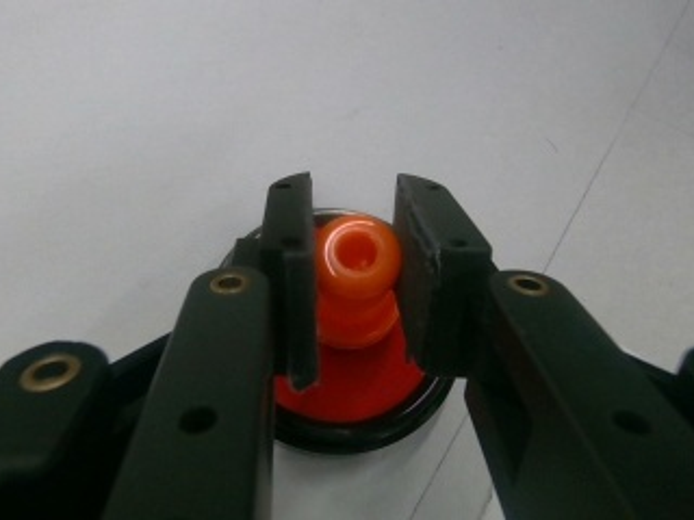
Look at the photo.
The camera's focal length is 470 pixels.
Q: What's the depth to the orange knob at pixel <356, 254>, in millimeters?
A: 103 mm
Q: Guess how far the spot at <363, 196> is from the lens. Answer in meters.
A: 0.159 m
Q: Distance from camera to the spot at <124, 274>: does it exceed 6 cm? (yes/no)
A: Yes
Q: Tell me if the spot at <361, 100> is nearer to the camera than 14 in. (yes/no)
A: Yes
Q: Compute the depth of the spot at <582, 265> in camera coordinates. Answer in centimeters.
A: 15.8 cm
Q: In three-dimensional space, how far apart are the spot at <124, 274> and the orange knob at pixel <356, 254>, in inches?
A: 2.9 in
